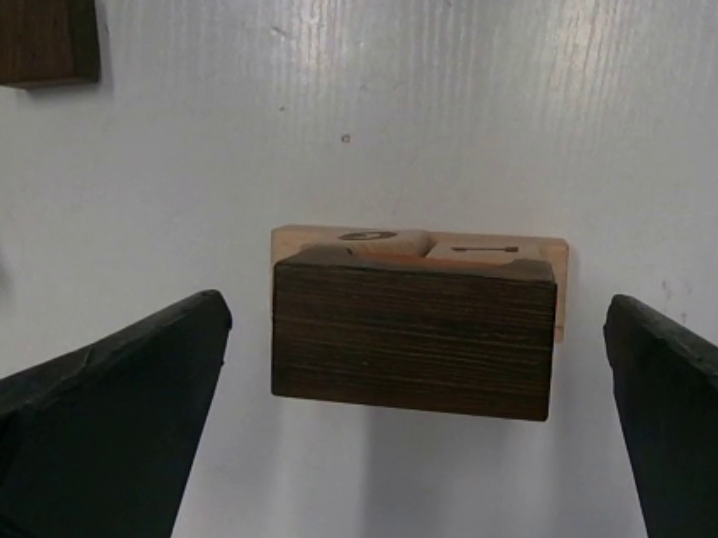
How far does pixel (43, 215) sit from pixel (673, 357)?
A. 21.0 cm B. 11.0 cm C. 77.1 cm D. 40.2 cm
A. 21.0 cm

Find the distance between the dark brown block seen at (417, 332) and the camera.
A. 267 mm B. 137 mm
B. 137 mm

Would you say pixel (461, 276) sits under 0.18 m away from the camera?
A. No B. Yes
B. Yes

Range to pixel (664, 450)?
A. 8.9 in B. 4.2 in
B. 4.2 in

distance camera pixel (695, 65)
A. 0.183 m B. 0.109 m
A. 0.183 m

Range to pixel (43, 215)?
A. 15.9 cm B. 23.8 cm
B. 23.8 cm

